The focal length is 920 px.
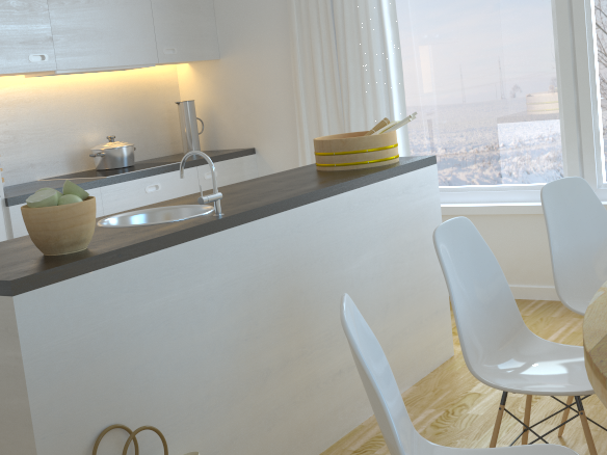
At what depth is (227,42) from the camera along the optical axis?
600 centimetres

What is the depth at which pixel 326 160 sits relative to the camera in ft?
13.2

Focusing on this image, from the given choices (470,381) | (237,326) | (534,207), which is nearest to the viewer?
(237,326)

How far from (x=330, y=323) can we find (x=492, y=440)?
968 millimetres

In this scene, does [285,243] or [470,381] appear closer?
[285,243]

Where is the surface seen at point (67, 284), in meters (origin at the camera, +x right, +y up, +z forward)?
(-0.61, -0.15, 2.40)

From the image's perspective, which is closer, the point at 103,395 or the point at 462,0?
the point at 103,395

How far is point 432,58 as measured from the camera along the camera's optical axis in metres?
5.32

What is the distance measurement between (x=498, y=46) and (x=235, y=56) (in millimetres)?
1776

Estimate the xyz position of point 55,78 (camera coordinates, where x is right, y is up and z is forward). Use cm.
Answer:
(-146, 88, 541)

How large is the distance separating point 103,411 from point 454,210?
317 centimetres

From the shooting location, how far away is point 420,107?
5426 millimetres

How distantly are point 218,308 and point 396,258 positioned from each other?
118 cm

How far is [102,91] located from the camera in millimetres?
5713

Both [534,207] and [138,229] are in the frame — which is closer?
[138,229]

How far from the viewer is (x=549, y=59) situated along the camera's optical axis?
4947mm

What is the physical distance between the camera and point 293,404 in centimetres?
325

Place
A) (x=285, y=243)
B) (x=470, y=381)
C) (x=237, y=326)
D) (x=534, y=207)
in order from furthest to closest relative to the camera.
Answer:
(x=534, y=207) → (x=470, y=381) → (x=285, y=243) → (x=237, y=326)

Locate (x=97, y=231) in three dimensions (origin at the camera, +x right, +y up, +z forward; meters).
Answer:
(-0.66, -0.01, 2.94)

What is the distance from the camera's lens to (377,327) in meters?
3.74

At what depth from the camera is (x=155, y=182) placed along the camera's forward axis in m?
5.26

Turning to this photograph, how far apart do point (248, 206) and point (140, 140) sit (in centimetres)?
303

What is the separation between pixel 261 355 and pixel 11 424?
954 mm
